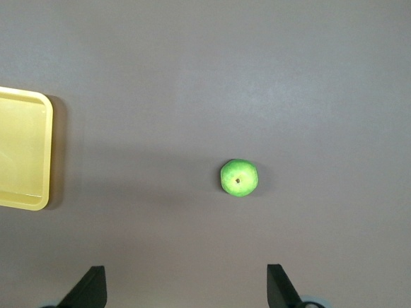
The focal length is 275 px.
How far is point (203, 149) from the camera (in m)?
0.605
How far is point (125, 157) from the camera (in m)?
0.617
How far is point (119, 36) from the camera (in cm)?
56.9
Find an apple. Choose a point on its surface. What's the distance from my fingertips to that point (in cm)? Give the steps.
Where the fingertips would meet: pixel (186, 270), depth ≈ 16.4 cm
Apple: pixel (240, 177), depth ≈ 54.8 cm
Ahead = object depth − fingertip depth = 54.8 − 16.4 = 38.4 cm
Right of the fingertips ≈ 8.2 cm
Down from the fingertips ≈ -4.7 cm
Distance = √(ahead² + right² + down²) = √(38.4² + 8.2² + (-4.7)²) = 39.5 cm
